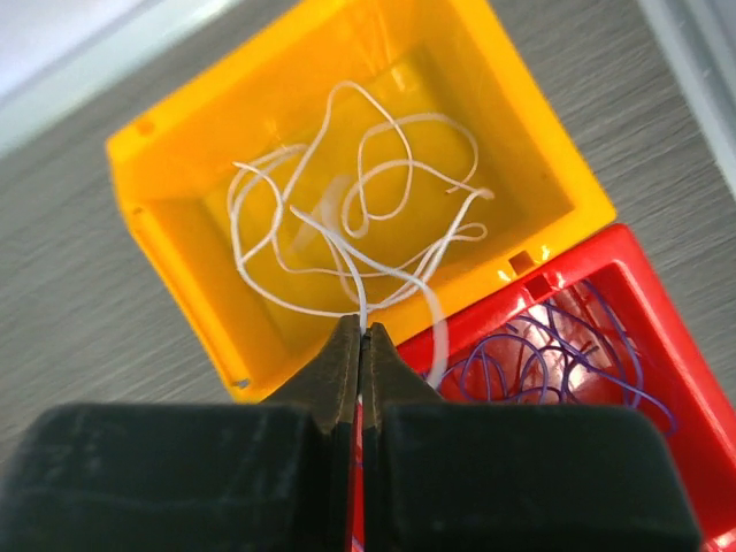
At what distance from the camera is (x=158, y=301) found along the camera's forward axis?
255 mm

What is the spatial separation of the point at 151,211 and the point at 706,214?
0.264 meters

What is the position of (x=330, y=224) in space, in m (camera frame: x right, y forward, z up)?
(-0.020, 0.235, 0.026)

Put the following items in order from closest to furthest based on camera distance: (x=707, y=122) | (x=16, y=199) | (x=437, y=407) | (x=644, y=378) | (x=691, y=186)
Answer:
(x=437, y=407) < (x=644, y=378) < (x=691, y=186) < (x=707, y=122) < (x=16, y=199)

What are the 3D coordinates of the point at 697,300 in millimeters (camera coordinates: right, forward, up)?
(162, 221, -12)

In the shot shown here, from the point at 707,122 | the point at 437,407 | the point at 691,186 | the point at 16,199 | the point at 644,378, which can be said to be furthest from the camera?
the point at 16,199

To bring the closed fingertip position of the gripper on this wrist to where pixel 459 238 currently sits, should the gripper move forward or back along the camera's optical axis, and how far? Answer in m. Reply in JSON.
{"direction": "forward", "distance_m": 0.075}

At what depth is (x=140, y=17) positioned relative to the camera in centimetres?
25.2

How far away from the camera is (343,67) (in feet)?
0.638

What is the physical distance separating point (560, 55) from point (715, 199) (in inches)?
4.04

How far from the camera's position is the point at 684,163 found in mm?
216

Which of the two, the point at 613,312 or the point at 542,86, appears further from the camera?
the point at 542,86

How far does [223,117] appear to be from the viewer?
0.179 metres

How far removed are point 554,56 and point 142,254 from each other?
24.2 centimetres

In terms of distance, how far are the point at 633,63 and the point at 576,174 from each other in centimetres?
11.2

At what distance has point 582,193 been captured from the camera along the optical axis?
0.486 feet

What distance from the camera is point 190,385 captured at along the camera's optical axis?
257 mm

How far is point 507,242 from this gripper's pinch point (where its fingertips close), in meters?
0.072

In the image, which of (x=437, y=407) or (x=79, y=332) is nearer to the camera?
(x=437, y=407)

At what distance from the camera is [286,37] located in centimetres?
15.7

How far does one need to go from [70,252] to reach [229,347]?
0.434 feet

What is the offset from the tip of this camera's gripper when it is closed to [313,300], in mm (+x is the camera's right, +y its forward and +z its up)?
(-28, 93, 4)

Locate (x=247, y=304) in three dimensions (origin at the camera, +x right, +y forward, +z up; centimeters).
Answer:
(-6.3, 23.2, -1.5)

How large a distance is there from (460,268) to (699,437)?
4.13 inches

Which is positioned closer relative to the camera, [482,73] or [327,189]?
[482,73]

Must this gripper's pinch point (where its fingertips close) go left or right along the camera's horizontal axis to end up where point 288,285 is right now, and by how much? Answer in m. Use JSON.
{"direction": "left", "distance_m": 0.041}

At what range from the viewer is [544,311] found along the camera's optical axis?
22.6cm
